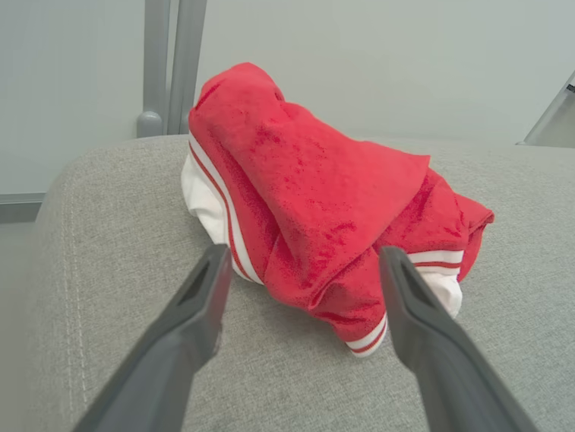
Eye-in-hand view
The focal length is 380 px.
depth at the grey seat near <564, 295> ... 0.306 meters
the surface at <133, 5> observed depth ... 0.500 meters
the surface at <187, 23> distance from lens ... 0.544 meters
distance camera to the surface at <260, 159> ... 0.190 meters
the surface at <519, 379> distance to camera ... 0.227 meters
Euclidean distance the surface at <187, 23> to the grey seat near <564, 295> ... 0.566 meters
